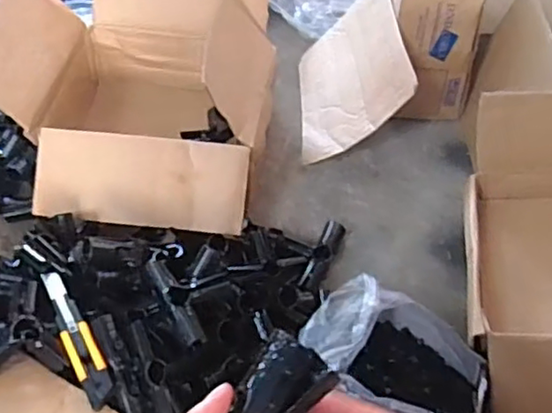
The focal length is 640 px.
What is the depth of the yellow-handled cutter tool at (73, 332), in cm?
74.2
